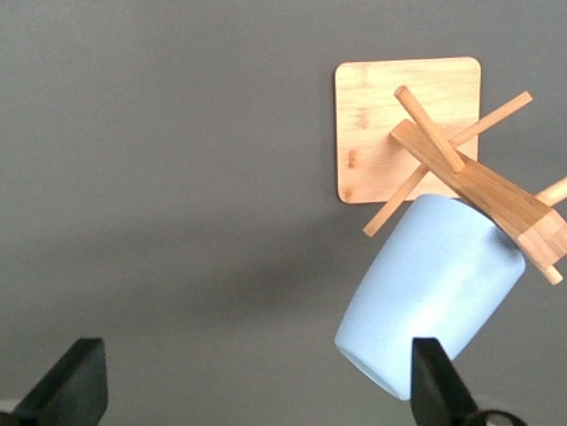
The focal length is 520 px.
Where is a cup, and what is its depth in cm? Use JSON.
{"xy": [445, 270], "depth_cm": 29.1}
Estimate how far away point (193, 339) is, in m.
0.657
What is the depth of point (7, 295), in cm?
64.0
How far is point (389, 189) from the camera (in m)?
0.613
